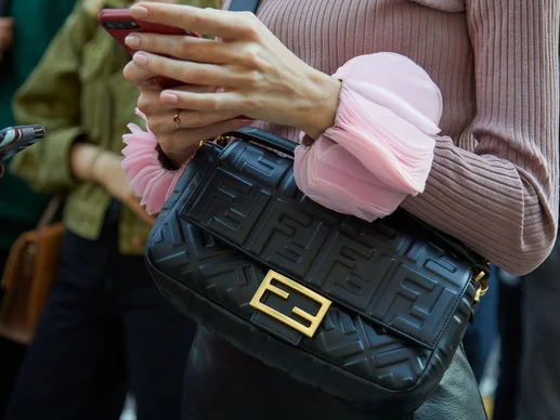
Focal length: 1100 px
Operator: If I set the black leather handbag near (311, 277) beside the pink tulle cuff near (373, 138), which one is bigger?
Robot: The black leather handbag
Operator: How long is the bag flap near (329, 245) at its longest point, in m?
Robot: Approximately 0.232 meters
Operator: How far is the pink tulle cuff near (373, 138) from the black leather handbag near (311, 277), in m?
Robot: Approximately 0.118 meters
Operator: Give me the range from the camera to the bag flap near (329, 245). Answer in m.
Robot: Approximately 0.850 meters
